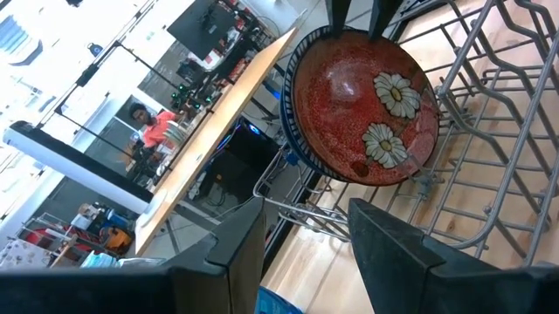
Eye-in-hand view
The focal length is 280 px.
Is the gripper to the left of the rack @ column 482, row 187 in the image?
yes
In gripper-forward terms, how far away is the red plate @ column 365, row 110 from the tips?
0.276 m
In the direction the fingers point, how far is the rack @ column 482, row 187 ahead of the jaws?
0.183 m
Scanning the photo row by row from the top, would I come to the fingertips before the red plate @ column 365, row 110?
no
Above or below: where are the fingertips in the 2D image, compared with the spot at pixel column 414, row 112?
below
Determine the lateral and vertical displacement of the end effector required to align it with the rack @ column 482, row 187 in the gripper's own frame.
right 0.209 m / down 0.078 m
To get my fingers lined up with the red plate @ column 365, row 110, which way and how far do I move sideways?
right 0.099 m
